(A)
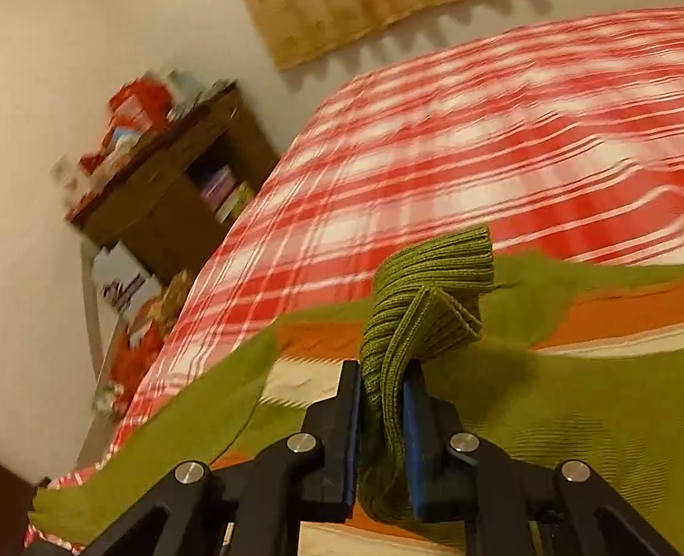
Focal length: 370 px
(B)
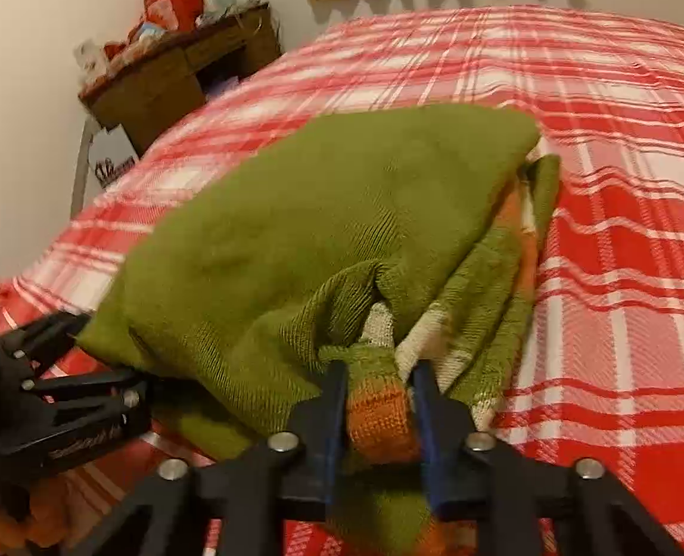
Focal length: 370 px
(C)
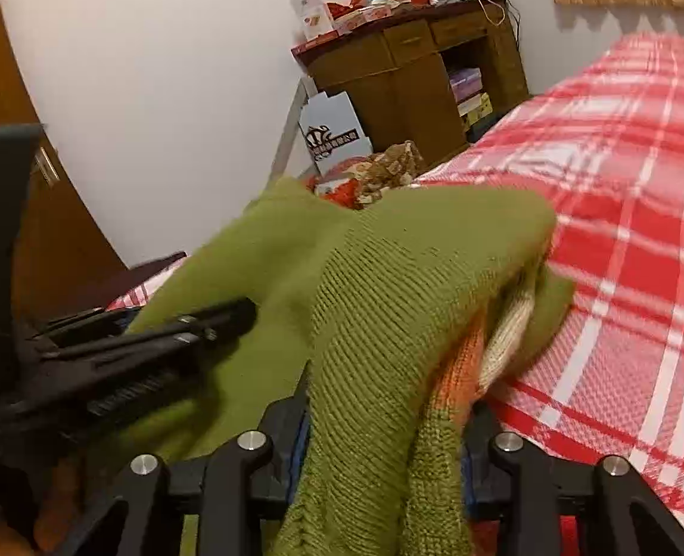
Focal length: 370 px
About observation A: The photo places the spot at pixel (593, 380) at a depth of 174 mm.
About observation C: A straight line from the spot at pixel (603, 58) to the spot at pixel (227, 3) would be 1483 mm long.
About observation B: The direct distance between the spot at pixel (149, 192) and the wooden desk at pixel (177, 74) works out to 1438 mm.
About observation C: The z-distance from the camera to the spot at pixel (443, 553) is 61 mm.
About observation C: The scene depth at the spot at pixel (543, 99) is 346 mm.
